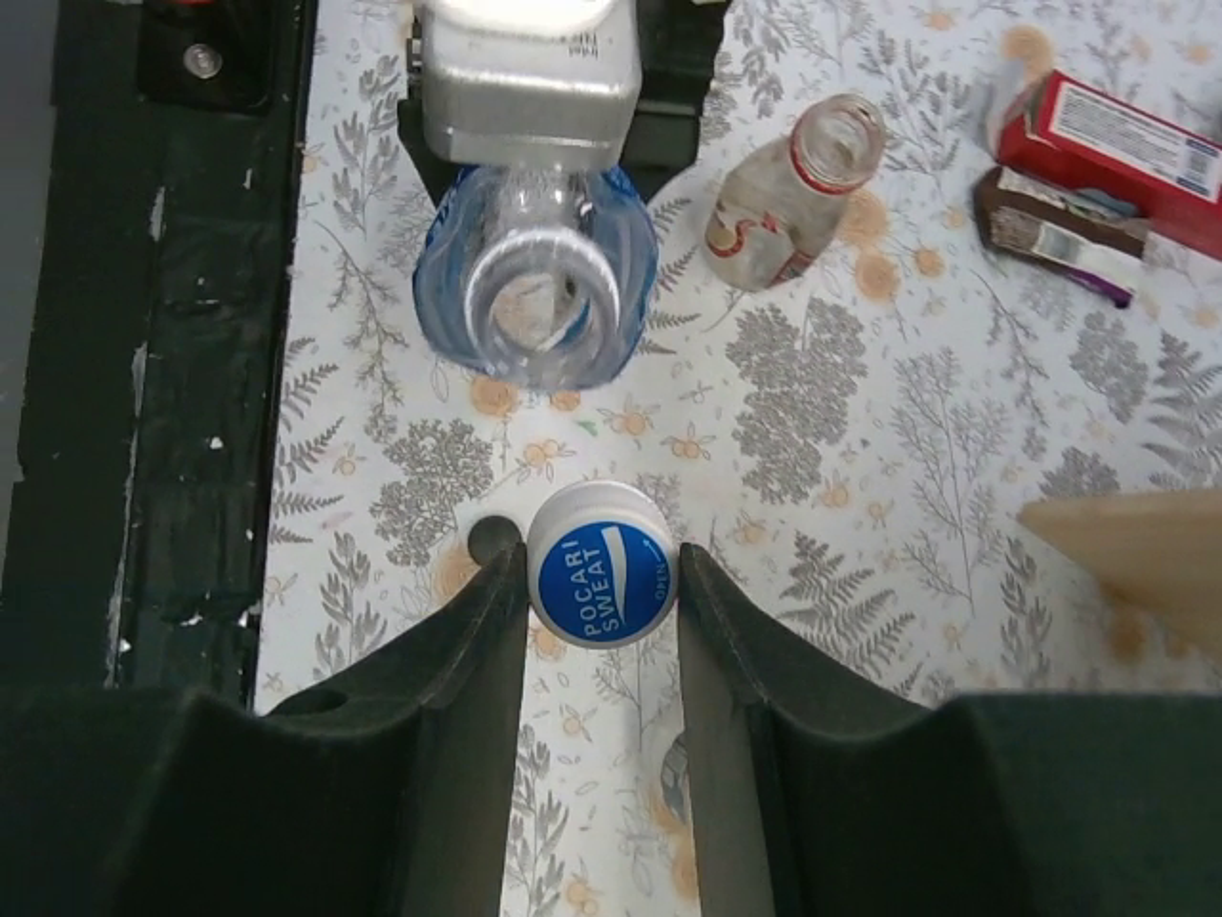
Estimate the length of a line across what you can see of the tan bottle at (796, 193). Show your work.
Real size ≈ 5.6 cm
Edges: (754, 151), (836, 232)
Apparent size = √((836 - 754)² + (232 - 151)²) = 115 px
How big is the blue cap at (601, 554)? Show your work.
Real size ≈ 3.2 cm
Edges: (601, 482), (601, 648)
Apparent size = 648 - 482 = 166 px
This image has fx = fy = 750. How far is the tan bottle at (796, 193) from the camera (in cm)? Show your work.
Distance from the camera = focal length × real size / apparent size = 750 × 5.6 / 115 = 36.5 cm
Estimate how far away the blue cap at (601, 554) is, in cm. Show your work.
Distance from the camera = focal length × real size / apparent size = 750 × 3.2 / 166 = 14.5 cm
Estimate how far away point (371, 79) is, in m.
0.432
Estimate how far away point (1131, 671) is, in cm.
47.4
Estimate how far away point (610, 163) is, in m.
0.161
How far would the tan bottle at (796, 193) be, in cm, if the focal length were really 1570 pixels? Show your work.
Distance from the camera = focal length × real size / apparent size = 1570 × 5.6 / 115 = 76.5 cm
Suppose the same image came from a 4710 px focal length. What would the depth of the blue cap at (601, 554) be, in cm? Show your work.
Distance from the camera = focal length × real size / apparent size = 4710 × 3.2 / 166 = 90.8 cm
